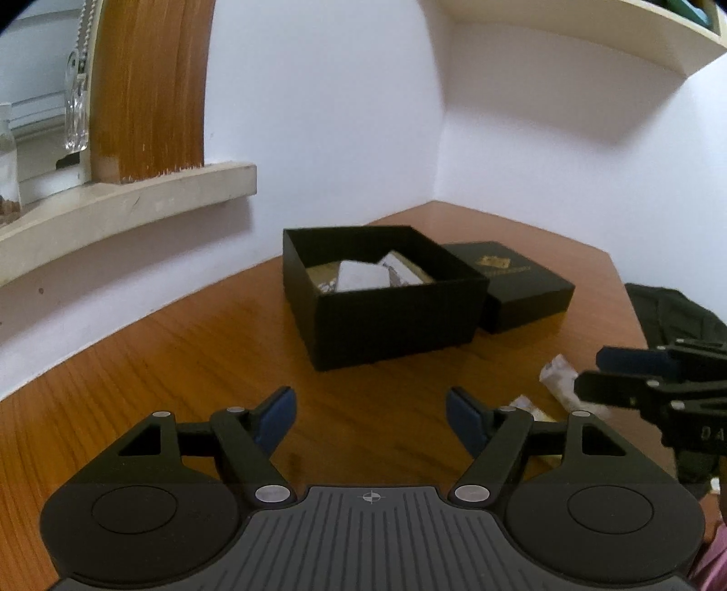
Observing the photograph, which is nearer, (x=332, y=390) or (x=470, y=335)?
(x=332, y=390)

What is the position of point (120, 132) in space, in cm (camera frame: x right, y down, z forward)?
(-17.9, -12.6, 16.8)

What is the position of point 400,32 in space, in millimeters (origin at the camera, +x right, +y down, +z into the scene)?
(47, -435, 404)

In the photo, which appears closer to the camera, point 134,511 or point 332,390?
point 134,511

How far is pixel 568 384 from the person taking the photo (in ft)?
0.669

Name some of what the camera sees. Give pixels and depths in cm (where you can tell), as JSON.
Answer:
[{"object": "windowsill", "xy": [121, 214], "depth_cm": 17.2}, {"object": "open black box", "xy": [380, 291], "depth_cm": 20.2}, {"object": "dark bag", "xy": [673, 313]}, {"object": "white shelf", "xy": [591, 36]}]

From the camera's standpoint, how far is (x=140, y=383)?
18.2 cm

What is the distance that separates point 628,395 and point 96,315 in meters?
0.356

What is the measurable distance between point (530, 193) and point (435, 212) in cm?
22.6

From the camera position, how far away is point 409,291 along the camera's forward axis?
0.211 m

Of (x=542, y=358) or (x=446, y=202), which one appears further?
(x=446, y=202)

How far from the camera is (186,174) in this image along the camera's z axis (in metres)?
0.211

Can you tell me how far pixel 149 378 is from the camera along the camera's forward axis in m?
0.188

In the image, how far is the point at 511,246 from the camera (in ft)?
1.662

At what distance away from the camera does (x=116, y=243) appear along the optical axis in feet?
0.665

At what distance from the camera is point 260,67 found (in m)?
0.249

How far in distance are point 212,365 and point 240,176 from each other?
6.01 inches

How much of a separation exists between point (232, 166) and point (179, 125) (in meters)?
0.060
